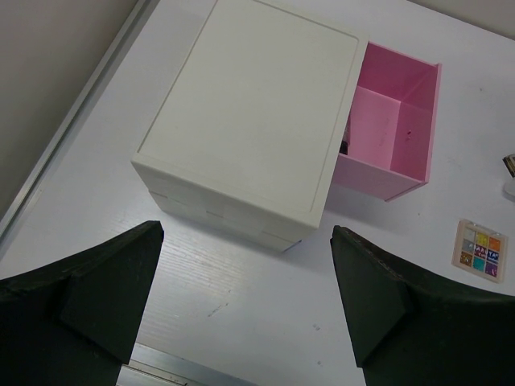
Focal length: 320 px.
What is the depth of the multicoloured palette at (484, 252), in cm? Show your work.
Physical size ≈ 7.6 cm
Opposite edges: (456, 241), (505, 260)
Size in the image = √((505 − 456)² + (260 − 241)²) = 53 px
Depth = focal length × physical size ÷ size in the image = 320 × 7.6 ÷ 53 = 45.9 cm
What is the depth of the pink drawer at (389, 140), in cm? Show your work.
Physical size ≈ 16.0 cm
Opposite edges: (375, 195), (412, 58)
Size in the image = √((412 − 375)² + (195 − 58)²) = 142 px
Depth = focal length × physical size ÷ size in the image = 320 × 16.0 ÷ 142 = 36.1 cm
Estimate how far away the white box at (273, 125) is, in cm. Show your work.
Physical size ≈ 16.2 cm
Opposite edges: (171, 90), (339, 148)
Size in the image = √((339 − 171)² + (148 − 90)²) = 178 px
Depth = focal length × physical size ÷ size in the image = 320 × 16.2 ÷ 178 = 29.1 cm
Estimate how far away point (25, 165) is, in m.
0.438
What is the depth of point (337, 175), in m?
0.354
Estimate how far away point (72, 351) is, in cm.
8.0
